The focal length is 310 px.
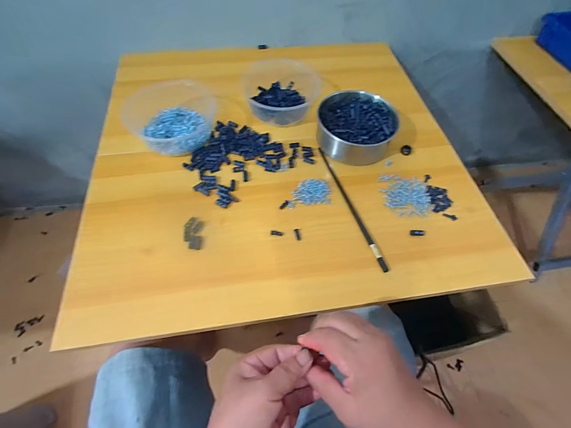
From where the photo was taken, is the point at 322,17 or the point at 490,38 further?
the point at 490,38

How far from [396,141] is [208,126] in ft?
1.04

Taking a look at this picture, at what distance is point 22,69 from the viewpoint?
2.283ft

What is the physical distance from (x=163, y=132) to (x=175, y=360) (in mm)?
337

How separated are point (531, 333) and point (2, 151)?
151.2 cm

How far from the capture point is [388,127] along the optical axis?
491mm

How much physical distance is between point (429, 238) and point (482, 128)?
73.8cm

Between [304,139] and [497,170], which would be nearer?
[304,139]

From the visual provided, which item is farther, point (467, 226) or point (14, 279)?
point (14, 279)

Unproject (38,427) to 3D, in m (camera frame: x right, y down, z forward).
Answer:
(-0.498, 0.431, 0.615)

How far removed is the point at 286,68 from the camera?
22.79 inches

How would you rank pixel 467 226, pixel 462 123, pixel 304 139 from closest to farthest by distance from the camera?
pixel 467 226 → pixel 304 139 → pixel 462 123

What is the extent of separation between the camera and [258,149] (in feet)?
1.63

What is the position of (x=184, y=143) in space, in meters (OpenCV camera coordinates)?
(-0.153, -0.107, 0.464)

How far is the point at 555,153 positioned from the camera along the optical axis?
97.3cm

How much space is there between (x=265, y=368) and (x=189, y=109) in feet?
1.43

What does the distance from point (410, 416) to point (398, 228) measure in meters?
0.25

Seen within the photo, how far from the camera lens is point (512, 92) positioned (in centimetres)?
85.0

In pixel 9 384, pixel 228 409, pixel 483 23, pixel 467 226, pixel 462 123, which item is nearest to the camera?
pixel 228 409

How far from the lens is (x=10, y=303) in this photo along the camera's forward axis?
2.628 ft

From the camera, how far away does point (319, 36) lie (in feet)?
2.12

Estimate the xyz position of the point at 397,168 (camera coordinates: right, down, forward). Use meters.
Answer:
(0.181, -0.074, 0.493)

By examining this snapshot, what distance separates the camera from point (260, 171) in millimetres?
474
